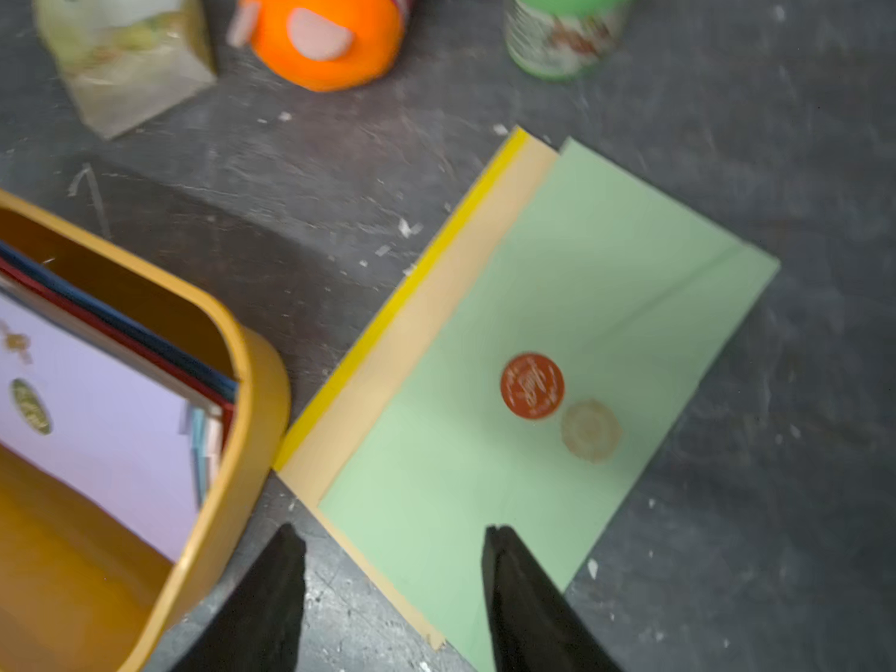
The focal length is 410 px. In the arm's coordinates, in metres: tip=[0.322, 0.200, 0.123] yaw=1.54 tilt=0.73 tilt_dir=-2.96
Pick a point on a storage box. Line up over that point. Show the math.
Storage box: at (231, 481)
Where the gripper would land: (445, 480)
Error right in the picture ≈ -0.079 m
Error up in the picture ≈ 0.005 m
Picture right, in the arm's axes = (cos(yaw), sin(yaw)) = (cos(1.54), sin(1.54)) = (0.031, 1.000)
Picture up, in the arm's axes = (-sin(yaw), cos(yaw)) = (-1.000, 0.031)
Move = error right × picture right + error up × picture up = -0.079 × (0.031, 1.000) + 0.005 × (-1.000, 0.031) = (-0.007, -0.079) m
Goal = tip + move = (0.322, 0.200) + (-0.007, -0.079) = (0.315, 0.121) m
Distance to move = √((-0.007)² + (-0.079)²) = 0.079 m
Lined up before the move (within 0.02 m)? 0.079 ≥ 0.02, so no
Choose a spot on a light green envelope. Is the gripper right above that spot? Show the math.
Light green envelope: at (561, 300)
Where the gripper would land: (445, 480)
Error right in the picture ≈ 0.061 m
Error up in the picture ≈ 0.082 m
Picture right, in the arm's axes = (cos(yaw), sin(yaw)) = (cos(1.54), sin(1.54)) = (0.031, 1.000)
Picture up, in the arm's axes = (-sin(yaw), cos(yaw)) = (-1.000, 0.031)
Move = error right × picture right + error up × picture up = 0.061 × (0.031, 1.000) + 0.082 × (-1.000, 0.031) = (-0.080, 0.064) m
Goal = tip + move = (0.322, 0.200) + (-0.080, 0.064) = (0.242, 0.264) m
Distance to move = √((-0.080)² + 0.064²) = 0.102 m
Lined up (within 0.02 m)? 0.102 ≥ 0.02, so no
